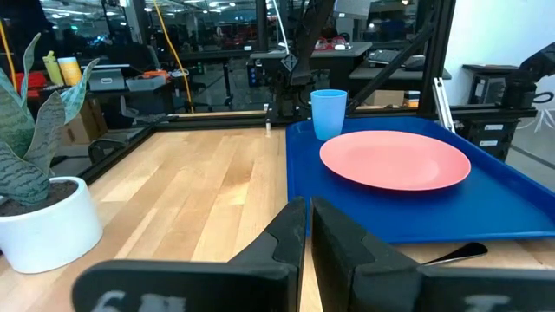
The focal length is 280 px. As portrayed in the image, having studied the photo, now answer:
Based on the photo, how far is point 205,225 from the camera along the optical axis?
389mm

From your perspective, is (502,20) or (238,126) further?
(502,20)

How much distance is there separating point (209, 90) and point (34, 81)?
173.7 cm

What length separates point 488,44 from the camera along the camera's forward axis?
8.392 feet

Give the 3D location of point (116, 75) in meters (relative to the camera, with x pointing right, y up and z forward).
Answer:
(-1.008, 0.512, 1.718)

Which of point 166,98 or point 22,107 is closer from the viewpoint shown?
point 22,107

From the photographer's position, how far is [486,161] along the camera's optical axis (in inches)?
18.89

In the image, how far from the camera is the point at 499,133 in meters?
0.781

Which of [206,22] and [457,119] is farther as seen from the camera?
[206,22]

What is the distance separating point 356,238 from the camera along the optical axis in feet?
0.227

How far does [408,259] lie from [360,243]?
0.011 meters

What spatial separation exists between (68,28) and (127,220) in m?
3.771

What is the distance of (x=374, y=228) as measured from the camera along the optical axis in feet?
1.204

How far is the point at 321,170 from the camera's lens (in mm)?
526

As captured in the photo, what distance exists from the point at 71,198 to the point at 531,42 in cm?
332.3

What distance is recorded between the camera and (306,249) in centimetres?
32.9

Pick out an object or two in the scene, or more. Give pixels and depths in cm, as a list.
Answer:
- light-blue cup [328, 113]: 62.3 cm
- salmon-pink plate [395, 159]: 54.2 cm

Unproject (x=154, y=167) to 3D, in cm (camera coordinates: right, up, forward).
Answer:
(-25.4, -1.8, 56.8)
